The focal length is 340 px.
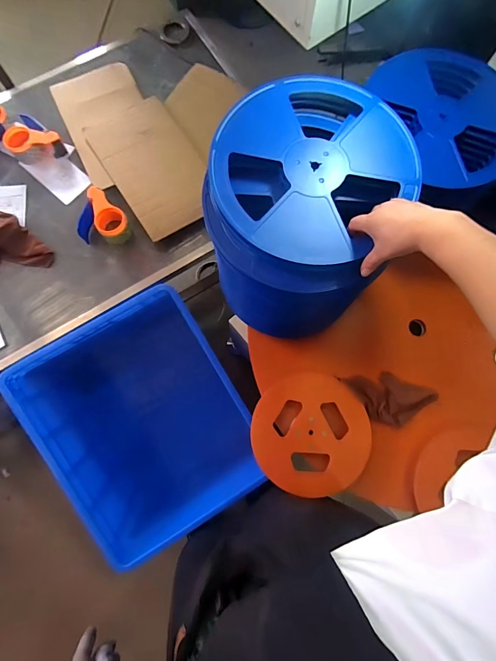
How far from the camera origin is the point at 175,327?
1.195 meters

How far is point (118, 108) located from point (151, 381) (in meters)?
0.850

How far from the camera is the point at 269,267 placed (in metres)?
0.538

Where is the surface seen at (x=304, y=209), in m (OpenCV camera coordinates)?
(0.086, -0.184, 0.523)

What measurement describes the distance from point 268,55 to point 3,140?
4.625 feet

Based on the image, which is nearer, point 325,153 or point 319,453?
point 325,153

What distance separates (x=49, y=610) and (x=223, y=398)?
1.243 m

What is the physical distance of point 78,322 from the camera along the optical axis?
3.023 ft

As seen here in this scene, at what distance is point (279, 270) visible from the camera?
539mm

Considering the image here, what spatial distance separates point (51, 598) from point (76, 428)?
102.7cm

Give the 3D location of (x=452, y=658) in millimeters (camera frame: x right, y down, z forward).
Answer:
(112, 180, 188)

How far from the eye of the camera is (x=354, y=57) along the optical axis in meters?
1.678

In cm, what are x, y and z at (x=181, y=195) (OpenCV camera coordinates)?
(-19.6, -39.5, 100.3)

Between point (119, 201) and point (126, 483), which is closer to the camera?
point (119, 201)

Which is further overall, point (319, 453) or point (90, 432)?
point (90, 432)

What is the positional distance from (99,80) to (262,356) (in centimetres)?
98.1

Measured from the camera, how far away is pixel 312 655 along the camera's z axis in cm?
23.2

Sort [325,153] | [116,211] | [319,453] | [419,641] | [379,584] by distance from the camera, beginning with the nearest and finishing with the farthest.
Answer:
1. [419,641]
2. [379,584]
3. [325,153]
4. [319,453]
5. [116,211]

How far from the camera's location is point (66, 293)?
930mm

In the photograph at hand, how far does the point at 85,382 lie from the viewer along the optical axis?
107.4cm

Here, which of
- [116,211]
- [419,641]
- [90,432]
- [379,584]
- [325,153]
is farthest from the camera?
[90,432]

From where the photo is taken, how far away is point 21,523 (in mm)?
1393

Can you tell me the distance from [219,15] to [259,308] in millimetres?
1730
